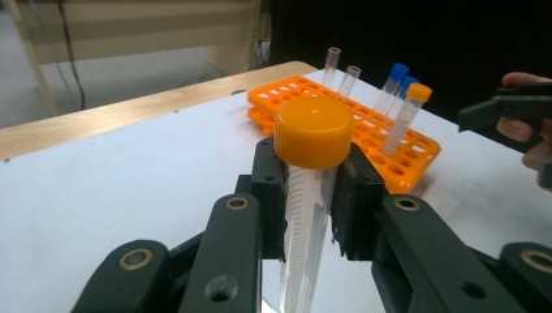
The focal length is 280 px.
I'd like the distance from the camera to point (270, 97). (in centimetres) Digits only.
39.8
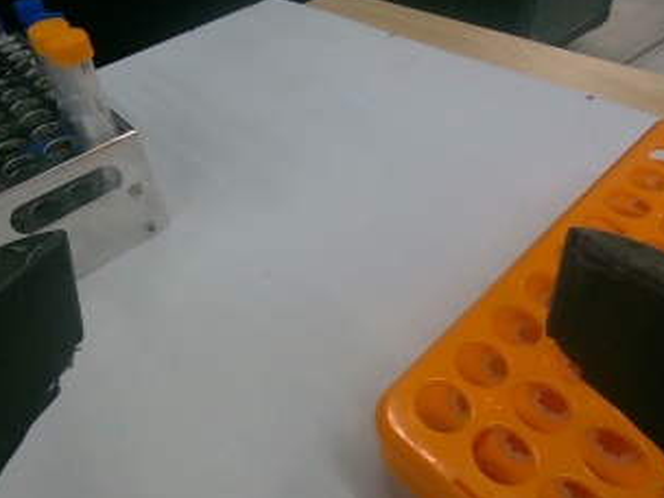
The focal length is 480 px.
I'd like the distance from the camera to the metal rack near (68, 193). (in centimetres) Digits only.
25.7
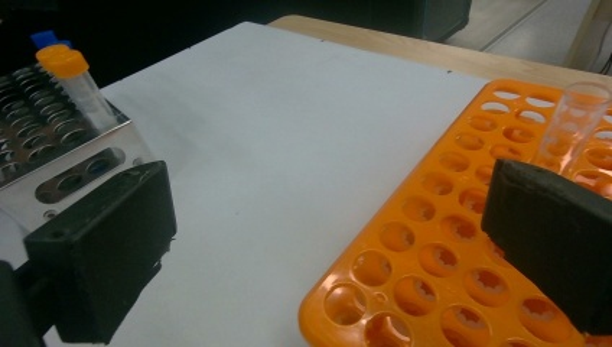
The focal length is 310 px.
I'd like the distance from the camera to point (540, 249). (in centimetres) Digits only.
7.0
